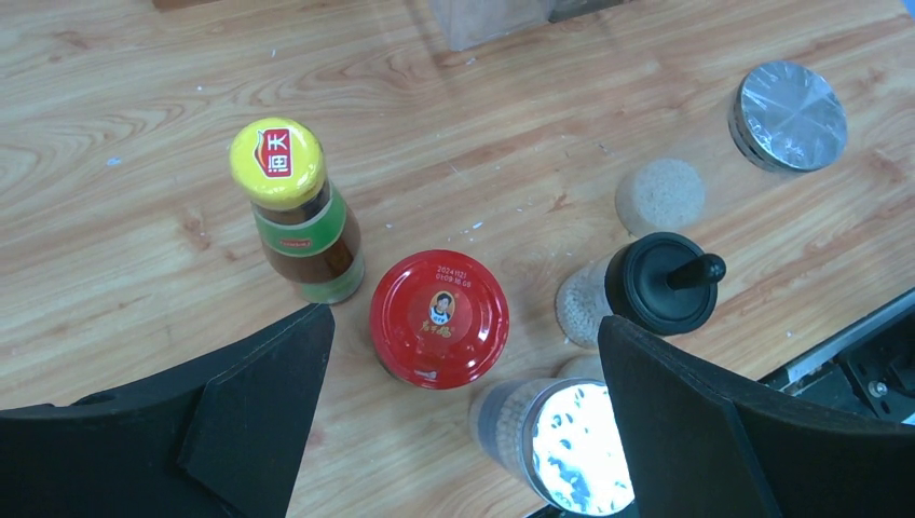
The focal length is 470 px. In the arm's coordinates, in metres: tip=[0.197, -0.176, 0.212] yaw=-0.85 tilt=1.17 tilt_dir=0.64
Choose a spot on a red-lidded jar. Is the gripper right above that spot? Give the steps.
Red-lidded jar: at (439, 304)
Spot straight below the gripper: (439, 345)
Gap right in the picture ≈ 0.000 m
Gap up in the picture ≈ 0.018 m
Picture right, in the arm's axes = (cos(yaw), sin(yaw)) = (cos(-0.85), sin(-0.85)) = (0.660, -0.751)
Picture up, in the arm's axes = (-sin(yaw), cos(yaw)) = (0.751, 0.660)
Move = gap right × picture right + gap up × picture up = 0.000 × (0.660, -0.751) + 0.018 × (0.751, 0.660) = (0.014, 0.012) m
New position = tip + move = (0.197, -0.176) + (0.014, 0.012) = (0.211, -0.164) m
Distance to move = √(0.014² + 0.012²) = 0.018 m
Lined up (within 0.02 m)? 0.018 < 0.02, so yes
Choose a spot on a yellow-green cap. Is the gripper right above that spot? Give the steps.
Yellow-green cap: at (274, 155)
Spot straight below the gripper: (439, 345)
Gap right in the picture ≈ -0.067 m
Gap up in the picture ≈ 0.057 m
Picture right, in the arm's axes = (cos(yaw), sin(yaw)) = (cos(-0.85), sin(-0.85)) = (0.660, -0.751)
Picture up, in the arm's axes = (-sin(yaw), cos(yaw)) = (0.751, 0.660)
Move = gap right × picture right + gap up × picture up = -0.067 × (0.660, -0.751) + 0.057 × (0.751, 0.660) = (-0.001, 0.088) m
New position = tip + move = (0.197, -0.176) + (-0.001, 0.088) = (0.196, -0.088) m
Distance to move = √((-0.001)² + 0.088²) = 0.088 m
Lined up (within 0.02 m)? 0.088 ≥ 0.02, so no
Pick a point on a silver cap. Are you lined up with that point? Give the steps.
Silver cap: at (789, 128)
Spot straight below the gripper: (439, 345)
Gap right in the picture ≈ 0.189 m
Gap up in the picture ≈ 0.123 m
Picture right, in the arm's axes = (cos(yaw), sin(yaw)) = (cos(-0.85), sin(-0.85)) = (0.660, -0.751)
Picture up, in the arm's axes = (-sin(yaw), cos(yaw)) = (0.751, 0.660)
Move = gap right × picture right + gap up × picture up = 0.189 × (0.660, -0.751) + 0.123 × (0.751, 0.660) = (0.217, -0.061) m
New position = tip + move = (0.197, -0.176) + (0.217, -0.061) = (0.414, -0.237) m
Distance to move = √(0.217² + (-0.061)²) = 0.225 m
Lined up (within 0.02 m)? 0.225 ≥ 0.02, so no
